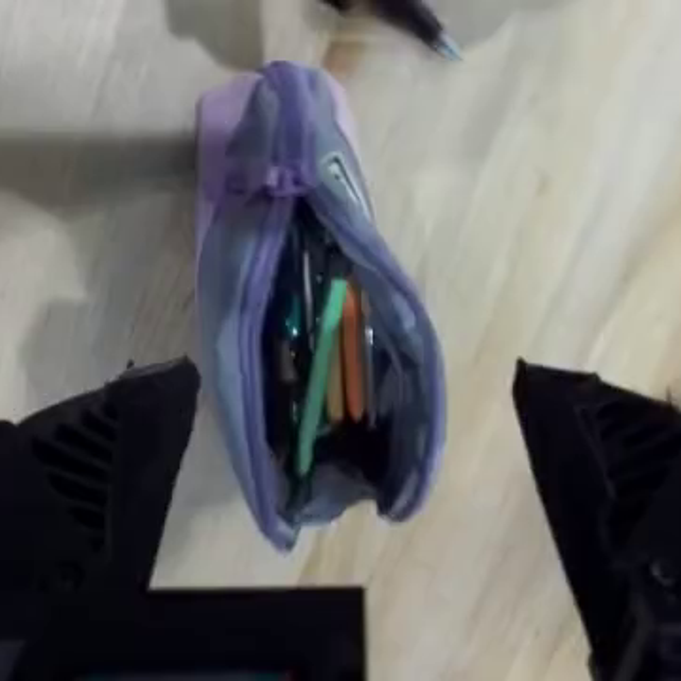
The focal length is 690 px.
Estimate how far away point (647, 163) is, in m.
0.42
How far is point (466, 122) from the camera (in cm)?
37.2
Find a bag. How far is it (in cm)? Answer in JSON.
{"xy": [311, 341], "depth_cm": 34.7}
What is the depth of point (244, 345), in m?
0.28
